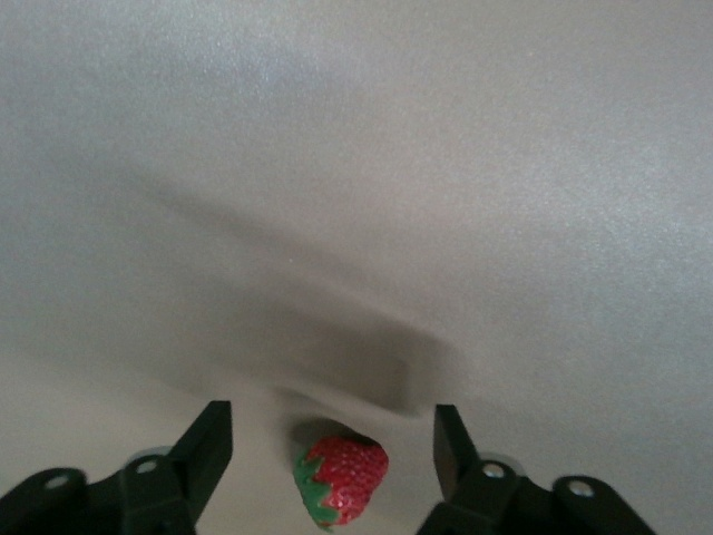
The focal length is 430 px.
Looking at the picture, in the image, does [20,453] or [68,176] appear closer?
[68,176]

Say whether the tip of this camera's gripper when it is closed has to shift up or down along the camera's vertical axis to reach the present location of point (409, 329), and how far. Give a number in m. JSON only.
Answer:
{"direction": "up", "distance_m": 0.041}

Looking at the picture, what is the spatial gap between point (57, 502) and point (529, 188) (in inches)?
6.03

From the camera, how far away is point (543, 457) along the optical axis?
0.165 metres

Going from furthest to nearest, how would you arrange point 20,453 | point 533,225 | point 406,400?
point 20,453
point 406,400
point 533,225

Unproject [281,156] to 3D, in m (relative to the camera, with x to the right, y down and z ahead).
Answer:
(-0.027, -0.040, 0.147)

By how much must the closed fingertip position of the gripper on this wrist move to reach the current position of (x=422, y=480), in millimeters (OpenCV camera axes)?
(36, 22, 9)

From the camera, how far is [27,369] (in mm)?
179

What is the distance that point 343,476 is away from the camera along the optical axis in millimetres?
160

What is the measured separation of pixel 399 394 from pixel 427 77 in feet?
0.367

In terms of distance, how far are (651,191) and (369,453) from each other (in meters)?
0.136

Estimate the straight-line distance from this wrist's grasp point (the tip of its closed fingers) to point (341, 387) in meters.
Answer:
0.018

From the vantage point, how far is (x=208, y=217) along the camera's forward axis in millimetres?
155

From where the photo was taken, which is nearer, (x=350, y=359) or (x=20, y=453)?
(x=350, y=359)

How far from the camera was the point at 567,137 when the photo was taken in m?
0.137

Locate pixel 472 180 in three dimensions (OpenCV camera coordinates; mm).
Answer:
(37, -31, 143)

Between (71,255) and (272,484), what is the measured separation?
0.400 feet

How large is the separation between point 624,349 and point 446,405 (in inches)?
2.61

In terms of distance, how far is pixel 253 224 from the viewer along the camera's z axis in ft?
0.506

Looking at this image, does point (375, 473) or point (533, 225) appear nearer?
point (533, 225)

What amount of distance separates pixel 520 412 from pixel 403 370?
0.154 ft

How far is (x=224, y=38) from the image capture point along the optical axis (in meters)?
0.140

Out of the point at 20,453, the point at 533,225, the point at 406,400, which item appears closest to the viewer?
the point at 533,225

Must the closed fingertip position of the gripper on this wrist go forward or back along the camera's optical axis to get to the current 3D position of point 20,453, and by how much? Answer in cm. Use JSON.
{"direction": "forward", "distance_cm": 2.6}

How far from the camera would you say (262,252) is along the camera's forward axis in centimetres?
15.6

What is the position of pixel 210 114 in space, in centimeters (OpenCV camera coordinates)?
(-5.1, -5.4, 14.6)

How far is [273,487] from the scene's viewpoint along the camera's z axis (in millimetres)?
181
